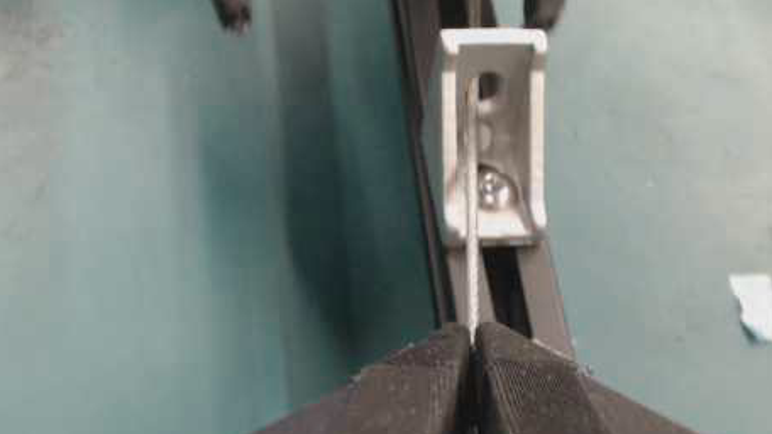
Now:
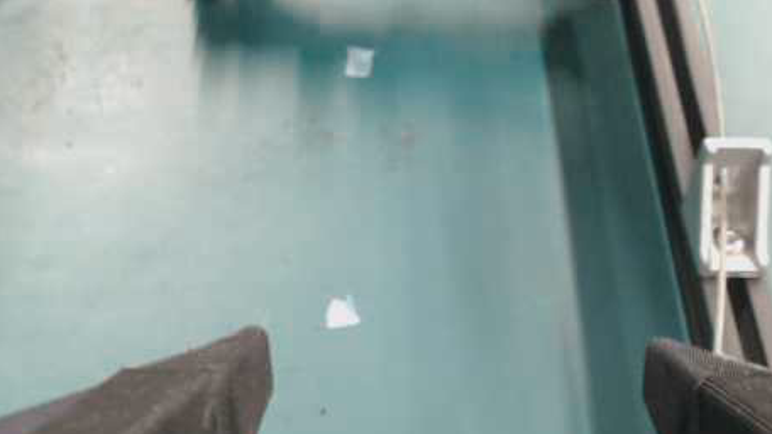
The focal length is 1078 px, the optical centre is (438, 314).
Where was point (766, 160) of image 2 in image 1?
[537, 62]
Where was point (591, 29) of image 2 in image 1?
out of view
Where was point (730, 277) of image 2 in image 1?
[489, 246]
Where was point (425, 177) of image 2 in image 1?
[70, 90]
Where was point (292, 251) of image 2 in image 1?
out of view
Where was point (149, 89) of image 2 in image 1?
out of view
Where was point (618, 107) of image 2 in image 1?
out of view
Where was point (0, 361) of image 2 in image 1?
out of view
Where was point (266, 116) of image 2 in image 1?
out of view
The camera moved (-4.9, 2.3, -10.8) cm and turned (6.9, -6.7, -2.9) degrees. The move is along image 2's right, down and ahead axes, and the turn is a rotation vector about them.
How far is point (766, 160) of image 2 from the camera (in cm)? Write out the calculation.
Same point in image 1: (537, 62)
Lens distortion: small
With the camera's turn undone = (537, 62) rotated by (-6.9, 6.7, 2.9) degrees = (672, 201)
Disparity in x = 672 - 766 = -94 px
Pixels from centre = 672 - 438 = 234 px
Depth = (focal length · move right - pixels from centre · move ahead) / disparity = (1078 · (-4.9) - 234 · (-10.8)) / (-94) = (-5282.2 - (-2527.2)) / (-94) = -2755 / (-94) = 29.3 cm
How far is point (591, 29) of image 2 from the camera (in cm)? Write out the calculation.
Same point in image 1: out of view, so can't triangulate
Depth ≈ 43.3 cm
